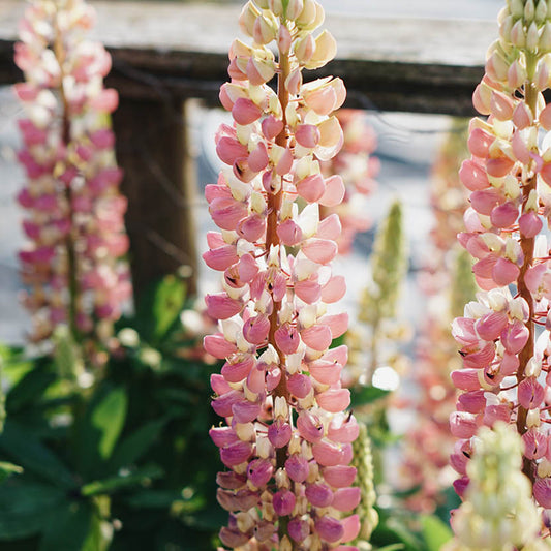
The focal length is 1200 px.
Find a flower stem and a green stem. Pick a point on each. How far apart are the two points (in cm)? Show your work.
Flower stem: pixel (270, 244), depth ~ 58.5 cm
Green stem: pixel (526, 264), depth ~ 56.7 cm
Difference across the image ~ 12.1 cm
Depth difference = 58.5 - 56.7 = 1.8 cm
Straight-line distance = sqrt(difference across the image**2 + depth difference**2) = sqrt(12.1**2 + 1.8**2) = 12.2 cm
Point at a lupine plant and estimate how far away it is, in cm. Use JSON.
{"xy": [434, 330], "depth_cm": 105.2}
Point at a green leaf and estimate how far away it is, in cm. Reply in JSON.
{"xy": [122, 481], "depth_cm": 74.0}
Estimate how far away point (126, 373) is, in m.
0.910
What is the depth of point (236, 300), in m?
0.591
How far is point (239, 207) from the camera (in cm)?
58.3
